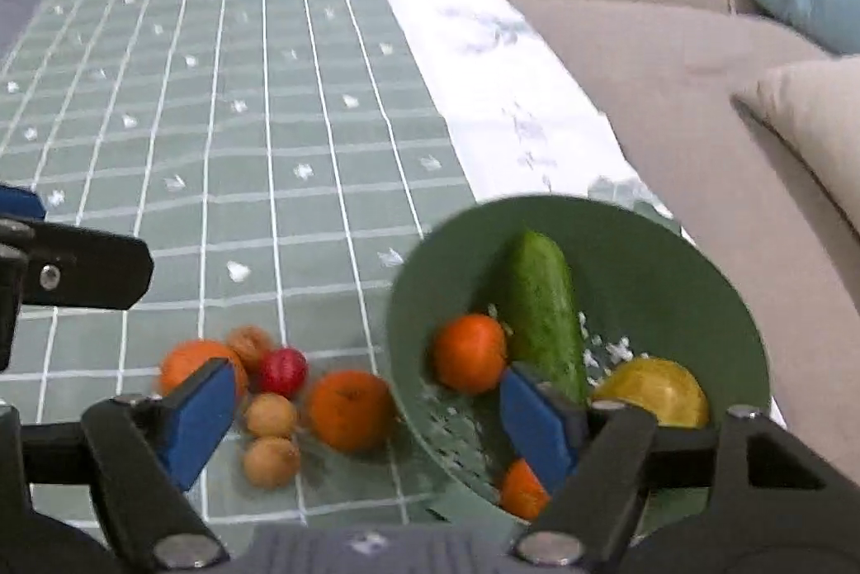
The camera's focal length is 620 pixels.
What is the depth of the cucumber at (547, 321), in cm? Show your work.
Physical span: about 3.9 cm
Opposite edges: (508, 334), (579, 311)
Span in pixels = sqrt((579 - 508)^2 + (334 - 311)^2) = 75 px
Distance = focal length * physical span / span in pixels = 620 * 3.9 / 75 = 32.2 cm
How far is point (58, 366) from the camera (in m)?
0.332
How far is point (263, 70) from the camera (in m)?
0.572
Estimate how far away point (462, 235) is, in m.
0.328
